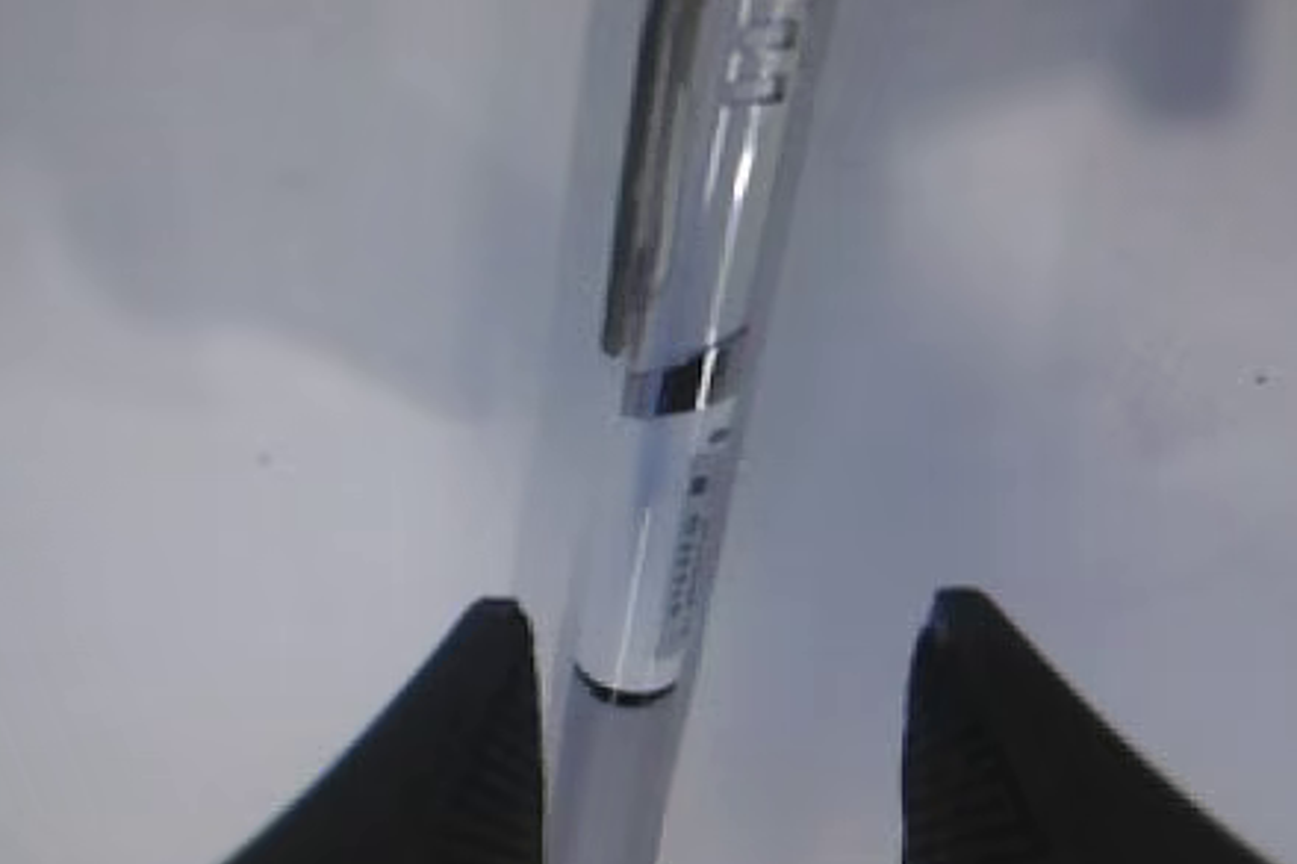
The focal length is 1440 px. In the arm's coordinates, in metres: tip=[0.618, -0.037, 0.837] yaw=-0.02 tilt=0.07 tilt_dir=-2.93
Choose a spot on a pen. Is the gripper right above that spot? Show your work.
Pen: at (708, 175)
Going straight down, the gripper lands at: (723, 459)
Error right in the picture: about -0.002 m
Error up in the picture: about 0.029 m
Picture right, in the arm's axes = (cos(yaw), sin(yaw)) = (cos(-0.02), sin(-0.02)) = (1.000, -0.020)
Picture up, in the arm's axes = (-sin(yaw), cos(yaw)) = (0.020, 1.000)
Move = error right * picture right + error up * picture up = -0.002 * (1.000, -0.020) + 0.029 * (0.020, 1.000) = (-0.001, 0.029) m
Goal = tip + move = (0.618, -0.037) + (-0.001, 0.029) = (0.617, -0.008) m
Distance to move = sqrt((-0.001)^2 + 0.029^2) = 0.029 m
Lined up (within 0.02 m)? 0.029 >= 0.02, so no
